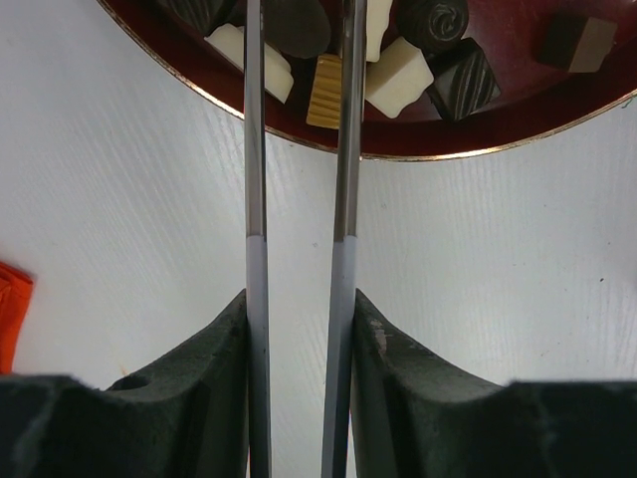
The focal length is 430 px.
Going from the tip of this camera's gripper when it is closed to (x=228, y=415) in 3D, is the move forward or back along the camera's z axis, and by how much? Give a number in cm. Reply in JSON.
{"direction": "back", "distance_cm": 6.9}

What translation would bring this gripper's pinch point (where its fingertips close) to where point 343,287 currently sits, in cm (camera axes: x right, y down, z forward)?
(1.2, -0.7, -3.8)

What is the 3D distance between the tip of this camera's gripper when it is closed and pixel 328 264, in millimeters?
98

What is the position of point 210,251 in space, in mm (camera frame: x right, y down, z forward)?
(-61, 7, 242)

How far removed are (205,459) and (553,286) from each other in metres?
0.25

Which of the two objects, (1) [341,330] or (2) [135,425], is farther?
(1) [341,330]

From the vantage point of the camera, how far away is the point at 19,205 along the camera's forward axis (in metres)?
0.23

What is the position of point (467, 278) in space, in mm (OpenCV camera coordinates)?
(86, 23, 252)

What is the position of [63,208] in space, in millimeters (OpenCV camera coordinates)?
(-138, -16, 228)

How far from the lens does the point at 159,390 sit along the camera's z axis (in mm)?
64

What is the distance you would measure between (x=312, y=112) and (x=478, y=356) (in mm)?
199

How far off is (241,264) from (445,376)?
184mm

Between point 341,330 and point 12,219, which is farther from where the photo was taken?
point 12,219

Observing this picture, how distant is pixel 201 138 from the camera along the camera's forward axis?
0.689ft

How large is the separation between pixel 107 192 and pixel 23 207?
4.9cm

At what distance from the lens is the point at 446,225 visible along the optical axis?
0.23 m

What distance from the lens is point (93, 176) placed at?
0.718ft

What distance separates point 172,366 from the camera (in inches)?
3.14

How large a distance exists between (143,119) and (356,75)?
13.1 cm

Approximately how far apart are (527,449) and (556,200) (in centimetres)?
22.6

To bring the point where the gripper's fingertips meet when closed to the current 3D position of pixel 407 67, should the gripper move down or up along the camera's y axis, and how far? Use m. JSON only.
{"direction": "up", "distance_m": 0.086}

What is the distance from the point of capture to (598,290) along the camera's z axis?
257 millimetres

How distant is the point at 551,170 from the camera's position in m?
0.22

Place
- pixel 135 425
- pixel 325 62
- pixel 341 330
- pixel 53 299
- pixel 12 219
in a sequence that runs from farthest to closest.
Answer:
pixel 53 299
pixel 12 219
pixel 325 62
pixel 341 330
pixel 135 425

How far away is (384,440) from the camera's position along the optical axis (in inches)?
2.72

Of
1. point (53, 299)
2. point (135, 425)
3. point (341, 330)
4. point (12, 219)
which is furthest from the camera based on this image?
point (53, 299)
